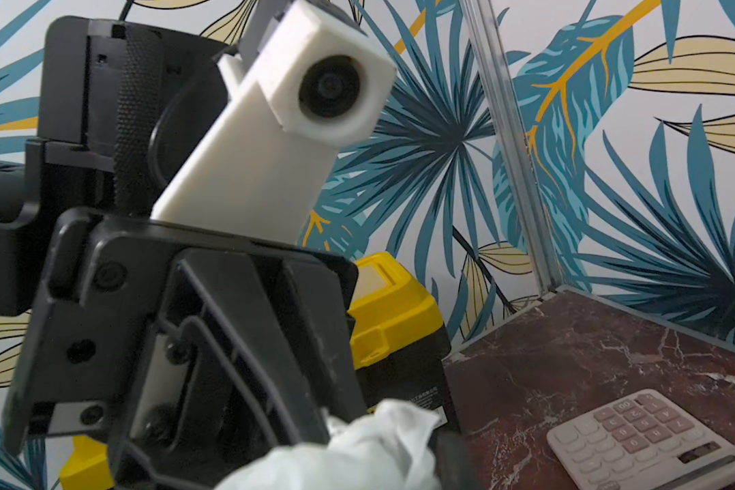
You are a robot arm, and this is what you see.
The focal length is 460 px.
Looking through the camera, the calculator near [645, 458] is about 37.7cm away.
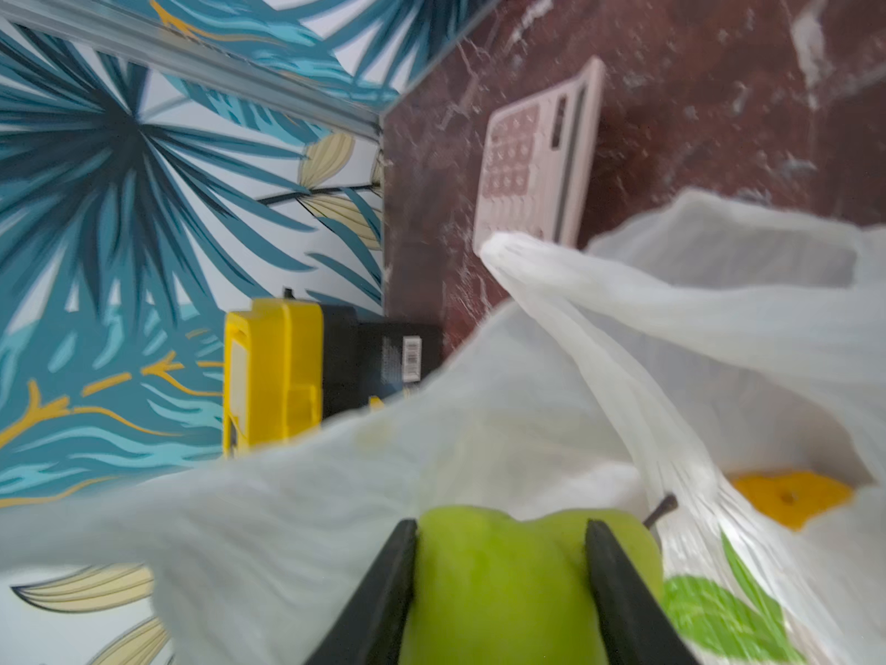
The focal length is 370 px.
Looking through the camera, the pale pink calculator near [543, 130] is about 27.5cm away.
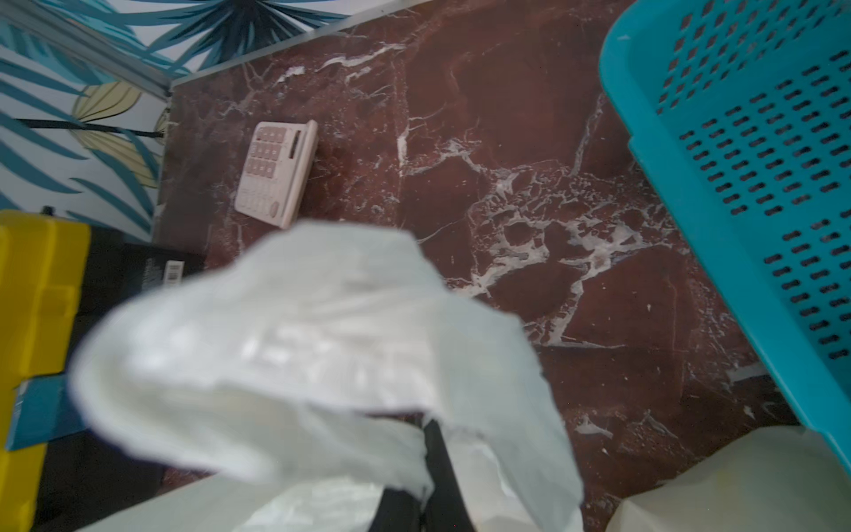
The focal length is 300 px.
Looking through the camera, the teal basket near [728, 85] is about 22.0cm away.
